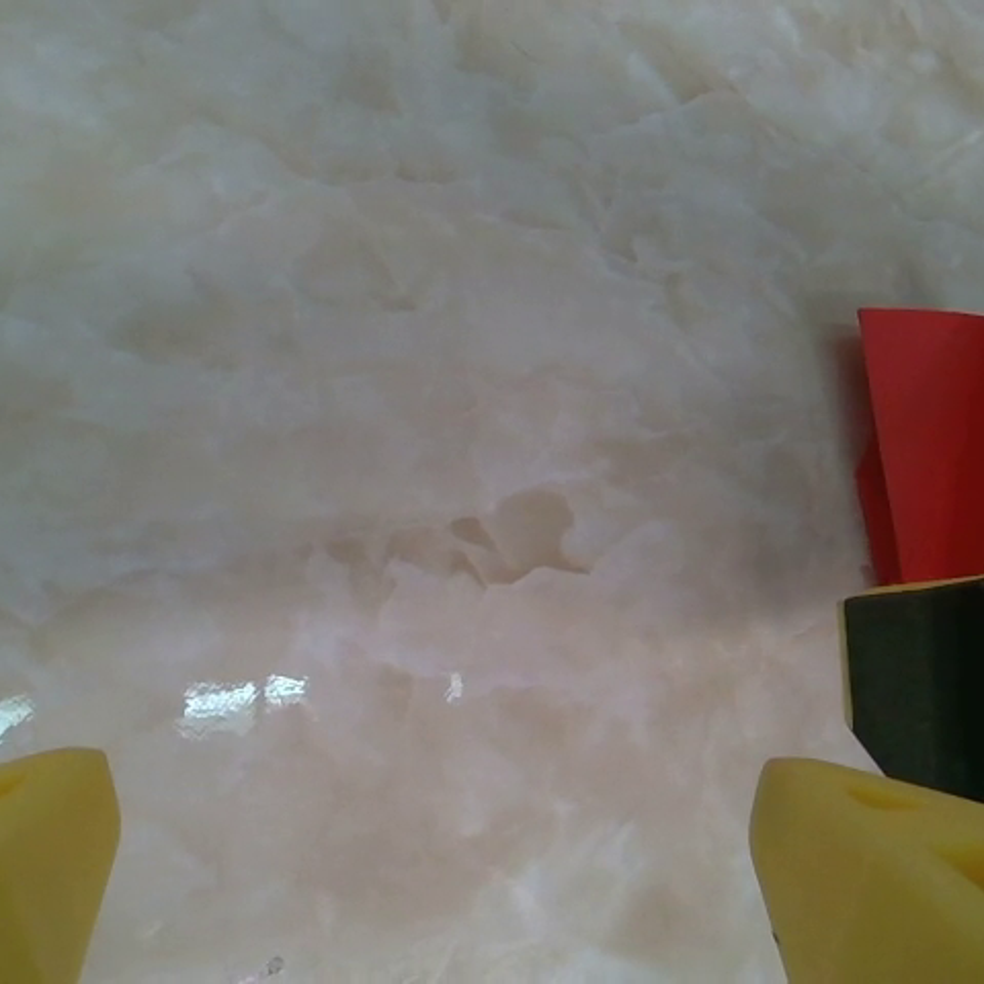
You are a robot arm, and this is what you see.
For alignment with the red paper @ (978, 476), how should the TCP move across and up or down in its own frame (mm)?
right by 183 millimetres, down by 40 millimetres
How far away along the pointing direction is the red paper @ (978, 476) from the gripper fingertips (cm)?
around 17.8 centimetres
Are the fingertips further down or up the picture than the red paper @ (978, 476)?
down
